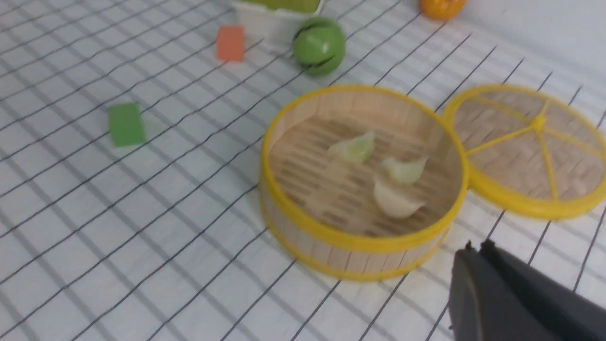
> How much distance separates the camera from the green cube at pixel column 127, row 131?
51.6 cm or so.
